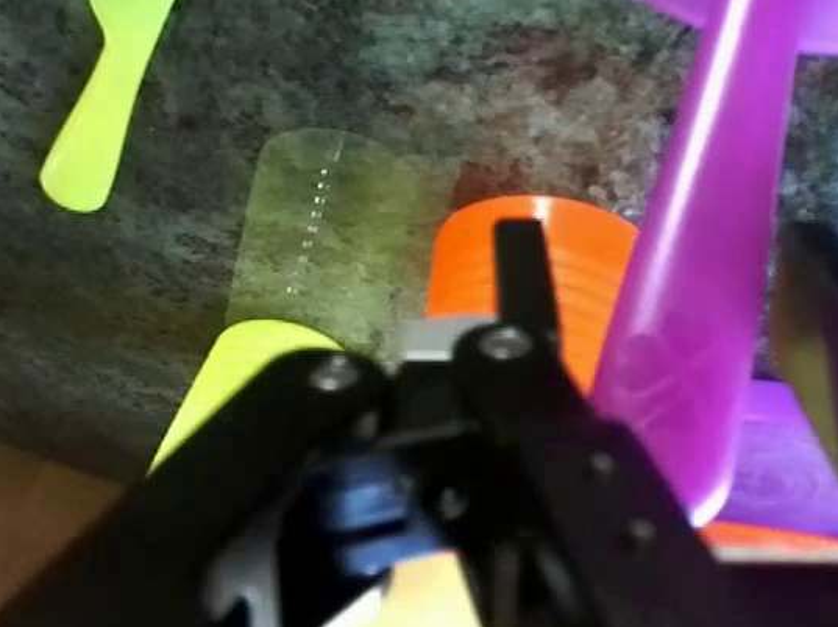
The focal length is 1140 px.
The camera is twenty-one centimetres above the counter.
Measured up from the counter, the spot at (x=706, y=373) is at thirteen centimetres.
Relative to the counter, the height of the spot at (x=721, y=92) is ten centimetres.
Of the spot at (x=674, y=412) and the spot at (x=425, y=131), the spot at (x=674, y=412) is higher.
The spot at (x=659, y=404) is thirteen centimetres above the counter.
